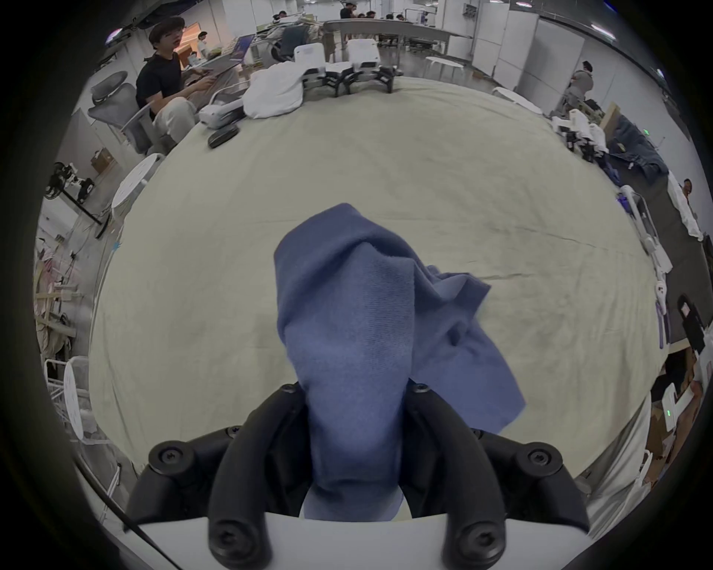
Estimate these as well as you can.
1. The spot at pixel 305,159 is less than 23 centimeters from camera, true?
No
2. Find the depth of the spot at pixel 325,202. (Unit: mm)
269 millimeters
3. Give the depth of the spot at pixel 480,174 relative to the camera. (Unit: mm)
291 millimeters
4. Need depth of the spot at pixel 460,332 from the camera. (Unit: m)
0.171 meters
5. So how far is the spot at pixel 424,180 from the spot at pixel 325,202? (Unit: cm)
15.2 centimeters
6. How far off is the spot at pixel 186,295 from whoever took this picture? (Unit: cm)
22.5 centimeters
